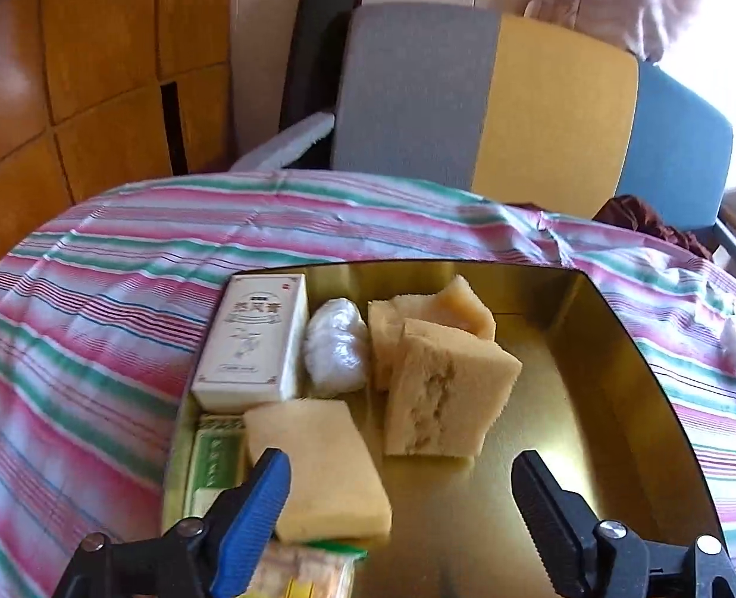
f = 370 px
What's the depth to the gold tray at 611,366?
Close to 0.22 metres.

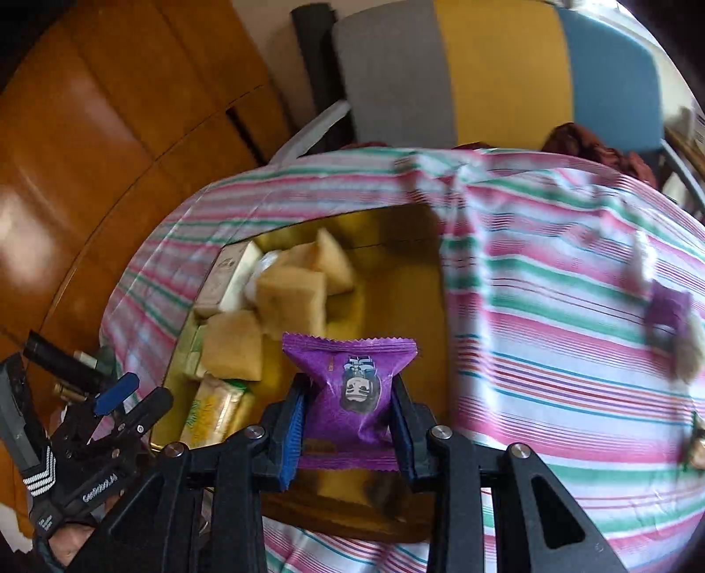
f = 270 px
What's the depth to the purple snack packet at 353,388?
Close to 0.10 metres.

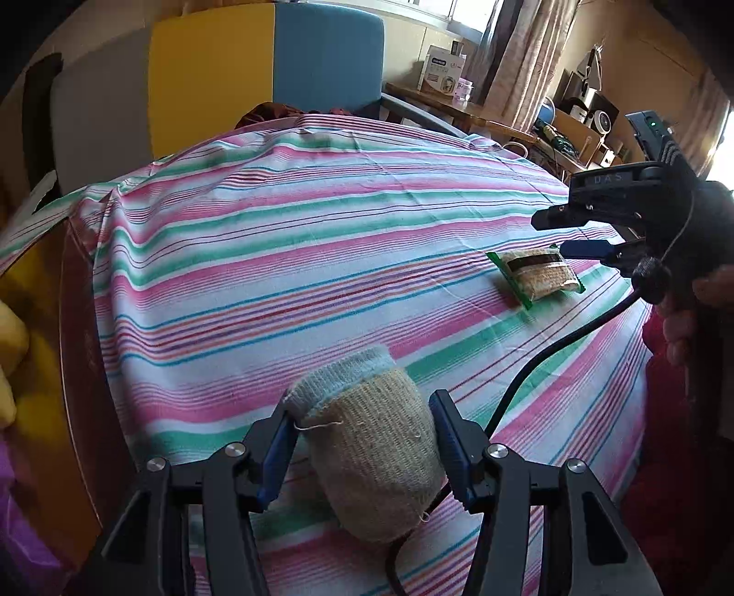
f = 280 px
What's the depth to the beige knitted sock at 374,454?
Close to 0.09 metres.

